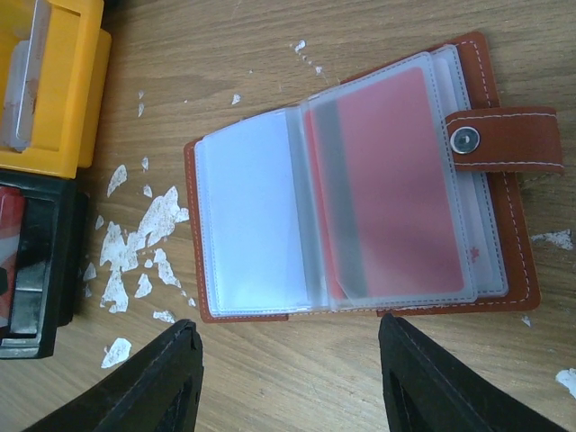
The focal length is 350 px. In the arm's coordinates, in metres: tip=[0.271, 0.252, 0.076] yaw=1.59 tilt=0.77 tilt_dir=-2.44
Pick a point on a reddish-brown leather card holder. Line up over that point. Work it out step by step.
Reddish-brown leather card holder: at (521, 261)
Spot straight below the gripper: (362, 311)
Offset right in the image ≈ 0.056 m
Offset up in the image ≈ 0.020 m
Image right, in the arm's axes = (cos(yaw), sin(yaw)) = (cos(1.59), sin(1.59)) = (-0.019, 1.000)
Image up, in the arm's axes = (-sin(yaw), cos(yaw)) = (-1.000, -0.019)
Move = offset right × image right + offset up × image up = 0.056 × (-0.019, 1.000) + 0.020 × (-1.000, -0.019) = (-0.021, 0.056) m
Goal = tip + move = (0.271, 0.252) + (-0.021, 0.056) = (0.250, 0.308) m
Distance to move = √((-0.021)² + 0.056²) = 0.060 m
Lined up before the move (within 0.02 m)? 0.060 ≥ 0.02, so no
